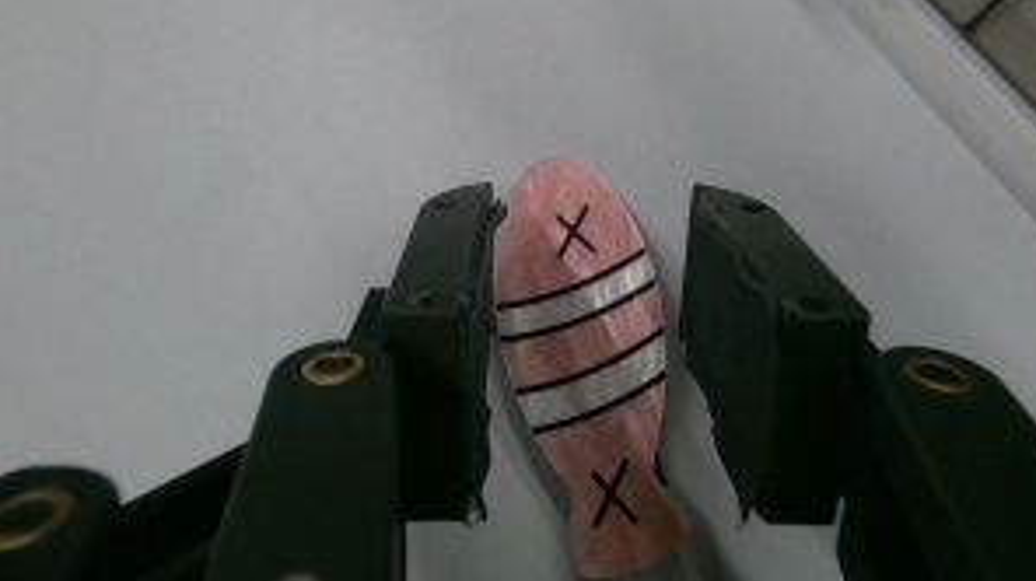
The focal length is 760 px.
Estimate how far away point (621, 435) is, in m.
0.104
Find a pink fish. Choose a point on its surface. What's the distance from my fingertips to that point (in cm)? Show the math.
Where the fingertips would meet: pixel (573, 233), depth ≈ 11.2 cm
Pink fish: pixel (579, 302), depth ≈ 11.1 cm
Forward = object depth − fingertip depth = 11.1 − 11.2 = -0.1 cm
Right of the fingertips ≈ 0.1 cm
Down from the fingertips ≈ 1.0 cm
Total distance = √(forward² + right² + down²) = √((-0.1)² + 0.1² + 1.0²) = 1.0 cm
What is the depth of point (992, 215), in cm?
11.7
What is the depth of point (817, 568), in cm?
10.0
